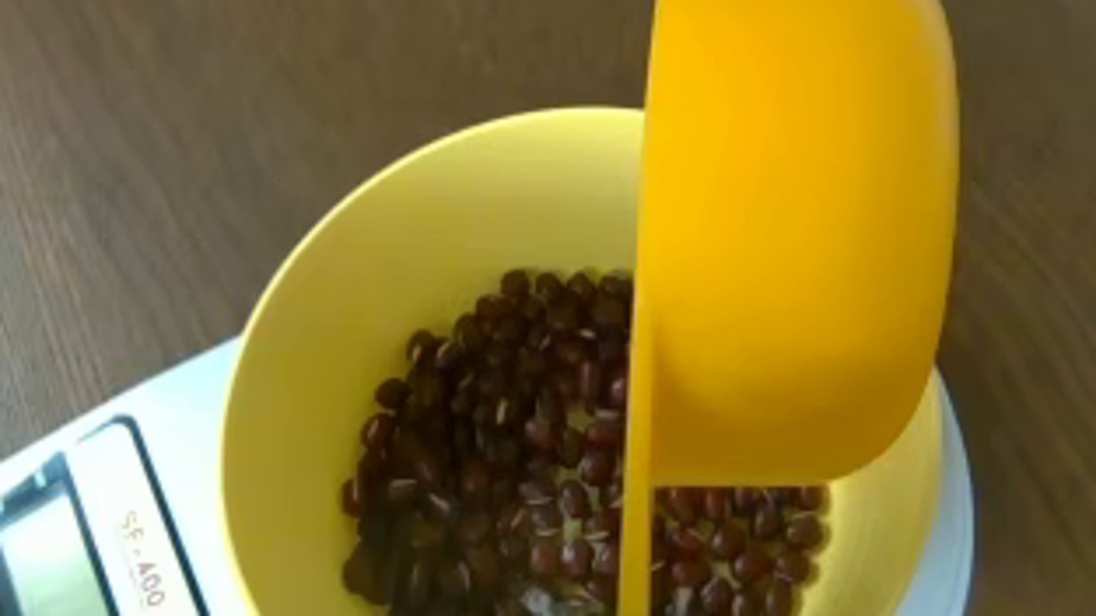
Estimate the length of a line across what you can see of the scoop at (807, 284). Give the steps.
Actual size: about 2.9 cm
Endpoints: (638, 274), (942, 293)
Apparent size = sqrt((942 - 638)^2 + (293 - 274)^2) = 305 px
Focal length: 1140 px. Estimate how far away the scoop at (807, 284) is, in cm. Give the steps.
Depth = focal length * actual size / apparent size = 1140 * 2.9 / 305 = 10.8 cm
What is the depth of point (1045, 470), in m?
0.271
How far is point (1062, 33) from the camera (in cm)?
33.5
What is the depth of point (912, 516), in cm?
18.1
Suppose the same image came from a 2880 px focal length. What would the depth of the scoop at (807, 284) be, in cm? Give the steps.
Depth = focal length * actual size / apparent size = 2880 * 2.9 / 305 = 27.4 cm
